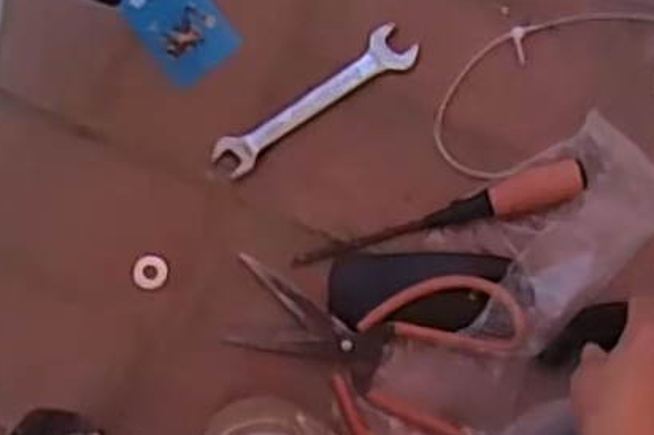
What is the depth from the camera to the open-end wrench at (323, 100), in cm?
67.7
